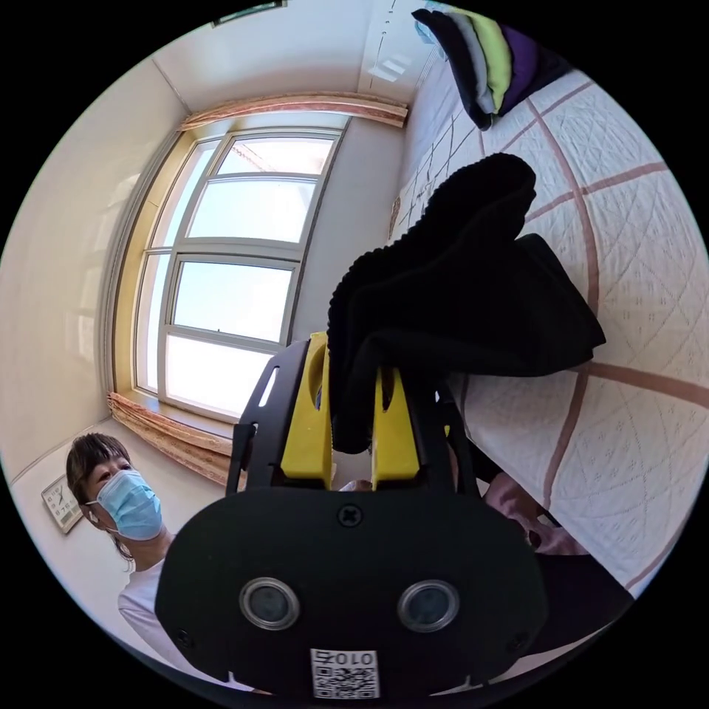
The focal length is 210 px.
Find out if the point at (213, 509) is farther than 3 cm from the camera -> yes
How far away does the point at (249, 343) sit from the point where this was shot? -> 157 cm
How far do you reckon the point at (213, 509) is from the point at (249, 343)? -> 176 cm
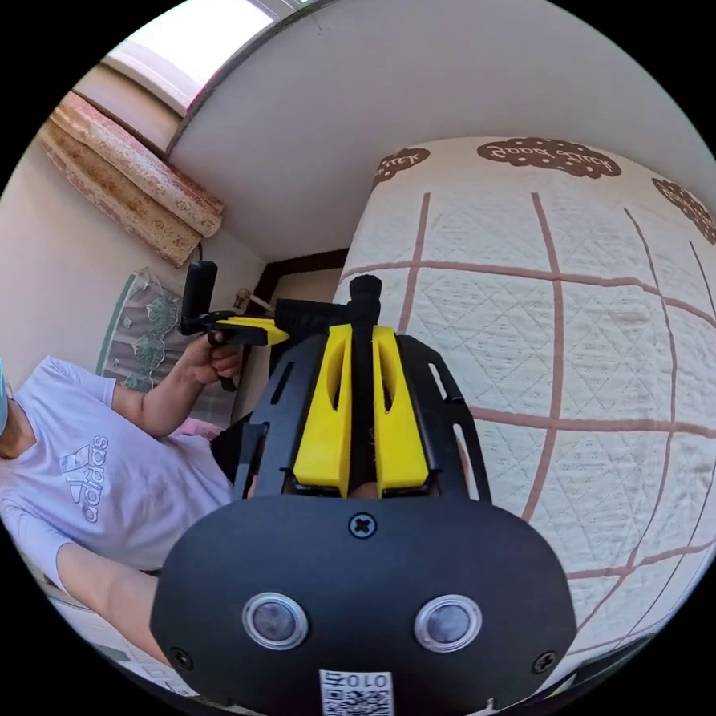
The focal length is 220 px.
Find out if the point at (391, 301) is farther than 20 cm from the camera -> yes
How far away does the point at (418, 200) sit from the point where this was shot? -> 37 cm
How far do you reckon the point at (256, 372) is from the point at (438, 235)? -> 144 cm
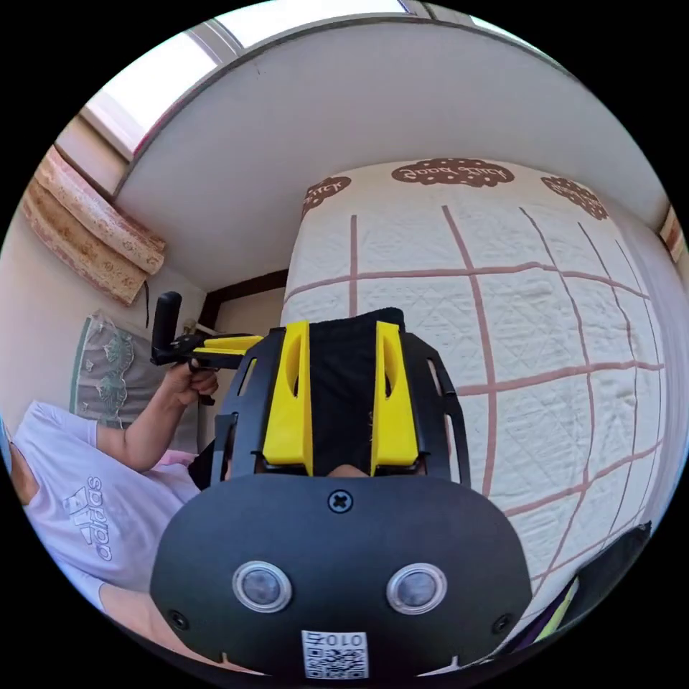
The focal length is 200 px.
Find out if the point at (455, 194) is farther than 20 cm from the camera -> yes
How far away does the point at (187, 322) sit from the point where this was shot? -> 119 cm
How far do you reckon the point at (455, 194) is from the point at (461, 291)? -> 29 cm
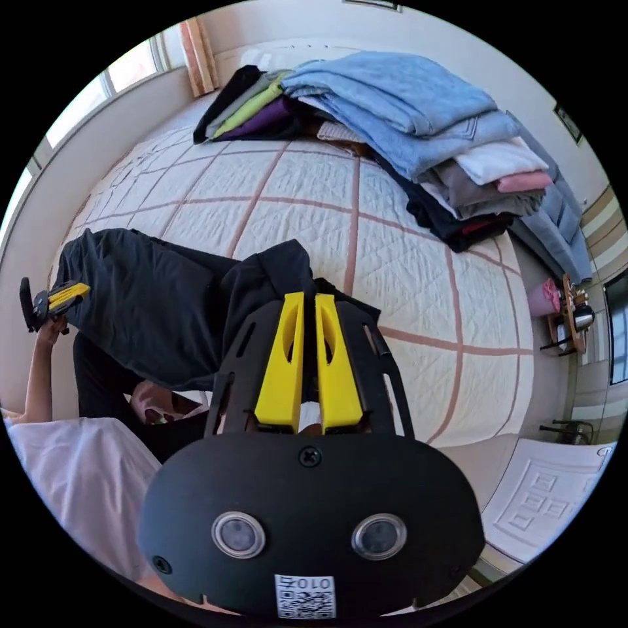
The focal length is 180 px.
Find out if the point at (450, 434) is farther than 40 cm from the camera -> no
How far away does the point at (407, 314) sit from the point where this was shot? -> 25 cm
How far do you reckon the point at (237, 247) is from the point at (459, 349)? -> 39 cm
